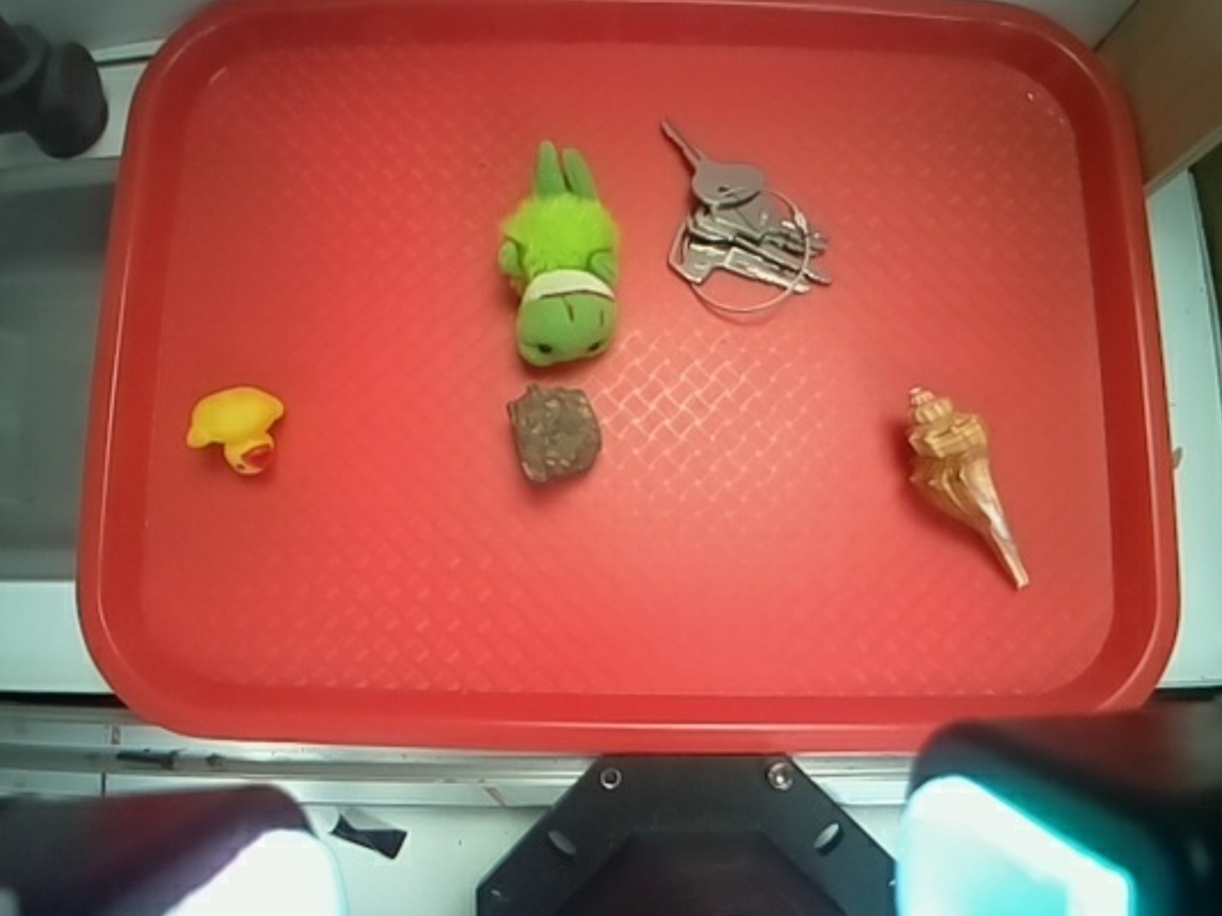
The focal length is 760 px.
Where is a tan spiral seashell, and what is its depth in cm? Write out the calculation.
Position in the image: (962, 480)
Edges: (927, 500), (995, 480)
Span in pixels = sqrt((995 - 927)^2 + (500 - 480)^2) = 71 px
True span: about 2.4 cm
Distance = focal length * true span / span in pixels = 760 * 2.4 / 71 = 25.7 cm
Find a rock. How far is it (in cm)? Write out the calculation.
Position in the image: (556, 428)
Edges: (548, 386), (564, 481)
Span in pixels = sqrt((564 - 548)^2 + (481 - 386)^2) = 96 px
True span: about 3.4 cm
Distance = focal length * true span / span in pixels = 760 * 3.4 / 96 = 26.9 cm
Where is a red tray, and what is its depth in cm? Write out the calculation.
Position in the image: (624, 659)
Edges: (100, 359), (1162, 375)
Span in pixels = sqrt((1162 - 100)^2 + (375 - 359)^2) = 1062 px
True span: about 40.7 cm
Distance = focal length * true span / span in pixels = 760 * 40.7 / 1062 = 29.1 cm
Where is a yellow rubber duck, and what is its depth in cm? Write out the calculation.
Position in the image: (240, 423)
Edges: (192, 412), (272, 439)
Span in pixels = sqrt((272 - 192)^2 + (439 - 412)^2) = 84 px
True span: about 3.0 cm
Distance = focal length * true span / span in pixels = 760 * 3.0 / 84 = 27.1 cm
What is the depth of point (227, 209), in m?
0.292
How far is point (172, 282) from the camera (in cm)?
29.0
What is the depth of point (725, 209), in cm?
29.1
